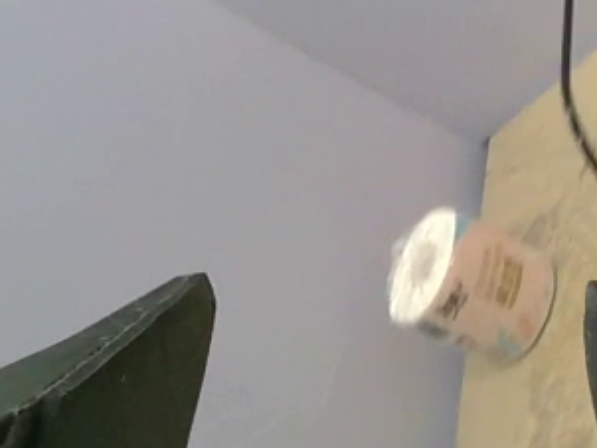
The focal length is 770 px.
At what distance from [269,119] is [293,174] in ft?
0.215

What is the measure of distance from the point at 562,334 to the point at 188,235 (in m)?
0.339

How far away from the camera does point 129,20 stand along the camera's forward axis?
2.587 ft

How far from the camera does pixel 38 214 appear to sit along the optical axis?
67.8 cm

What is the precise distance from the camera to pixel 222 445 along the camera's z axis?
658mm

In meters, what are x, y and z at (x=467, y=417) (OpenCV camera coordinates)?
(0.154, 0.176, 0.699)

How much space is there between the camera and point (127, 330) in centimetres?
11.8

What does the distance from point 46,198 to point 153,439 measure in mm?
594

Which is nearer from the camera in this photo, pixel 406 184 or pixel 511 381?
pixel 511 381

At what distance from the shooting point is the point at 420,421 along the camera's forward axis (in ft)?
2.400

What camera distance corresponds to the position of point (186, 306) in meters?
0.140

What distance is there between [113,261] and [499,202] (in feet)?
1.259

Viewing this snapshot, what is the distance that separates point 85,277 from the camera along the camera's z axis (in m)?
0.673

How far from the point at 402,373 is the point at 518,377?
0.132 metres

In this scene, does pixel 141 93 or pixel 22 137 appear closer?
pixel 22 137

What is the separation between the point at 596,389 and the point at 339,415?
23.16 inches

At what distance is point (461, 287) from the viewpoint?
612mm

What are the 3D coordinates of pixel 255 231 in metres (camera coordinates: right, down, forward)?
(-0.038, 0.006, 0.748)

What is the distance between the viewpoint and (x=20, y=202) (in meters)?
0.677

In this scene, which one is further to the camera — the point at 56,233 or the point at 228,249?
the point at 228,249

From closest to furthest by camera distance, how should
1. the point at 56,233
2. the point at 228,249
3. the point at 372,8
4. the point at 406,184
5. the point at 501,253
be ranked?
the point at 501,253
the point at 56,233
the point at 228,249
the point at 372,8
the point at 406,184

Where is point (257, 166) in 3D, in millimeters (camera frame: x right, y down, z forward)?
(-38, -57, 779)

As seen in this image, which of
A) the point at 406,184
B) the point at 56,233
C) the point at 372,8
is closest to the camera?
the point at 56,233
